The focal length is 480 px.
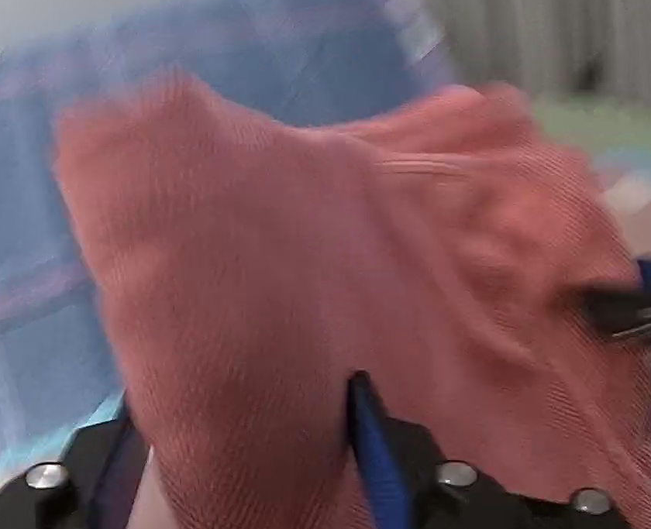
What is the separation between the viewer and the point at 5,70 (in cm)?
59.3

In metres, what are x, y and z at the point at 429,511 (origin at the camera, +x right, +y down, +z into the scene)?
(0.019, 0.041, 0.071)

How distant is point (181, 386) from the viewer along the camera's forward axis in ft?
0.303

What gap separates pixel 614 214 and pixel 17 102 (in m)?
0.862

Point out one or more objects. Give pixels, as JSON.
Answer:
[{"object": "pink cloth", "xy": [336, 270]}]

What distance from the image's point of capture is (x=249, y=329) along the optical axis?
0.102m

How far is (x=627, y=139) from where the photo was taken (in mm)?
660

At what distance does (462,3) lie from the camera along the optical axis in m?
1.087

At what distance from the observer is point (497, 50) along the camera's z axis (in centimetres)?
107.8

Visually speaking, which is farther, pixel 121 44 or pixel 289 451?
pixel 121 44

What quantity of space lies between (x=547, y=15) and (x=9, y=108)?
1114mm

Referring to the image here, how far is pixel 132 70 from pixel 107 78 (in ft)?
0.141

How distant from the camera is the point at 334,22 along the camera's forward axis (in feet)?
2.739

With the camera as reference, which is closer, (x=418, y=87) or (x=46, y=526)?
(x=46, y=526)

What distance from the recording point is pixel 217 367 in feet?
0.314

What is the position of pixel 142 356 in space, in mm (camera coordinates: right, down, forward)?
(-38, 19, 92)

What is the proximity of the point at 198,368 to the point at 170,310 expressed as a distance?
13 mm
